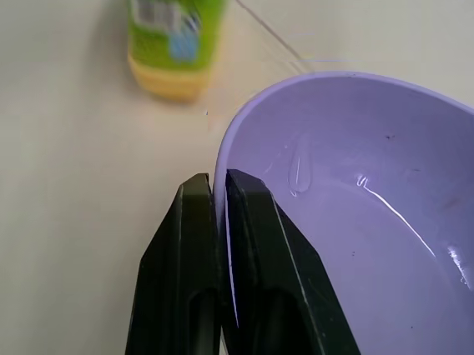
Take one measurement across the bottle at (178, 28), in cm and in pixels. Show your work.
True size ~ 5.1 cm
Endpoints: (128, 28), (220, 28)
Apparent size = 220 - 128 = 92 px
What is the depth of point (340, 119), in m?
0.137
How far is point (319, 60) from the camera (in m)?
0.296
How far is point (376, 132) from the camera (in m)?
0.141
